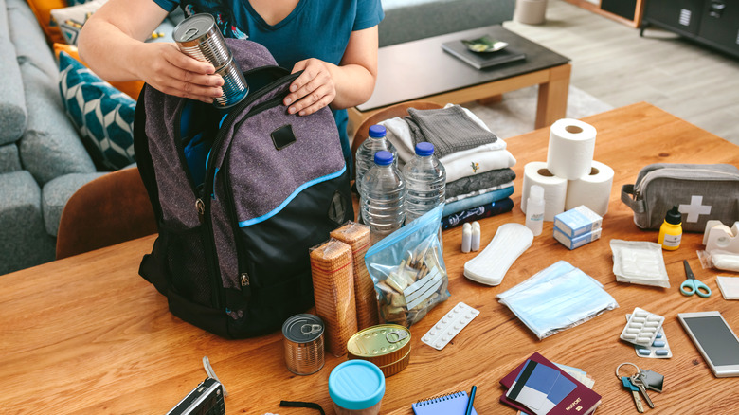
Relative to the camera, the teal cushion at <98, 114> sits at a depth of 2.15 m.
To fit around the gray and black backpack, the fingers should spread 0.29 m.
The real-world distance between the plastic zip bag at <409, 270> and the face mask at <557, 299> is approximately 0.23 m.
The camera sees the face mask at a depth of 1.32 m.
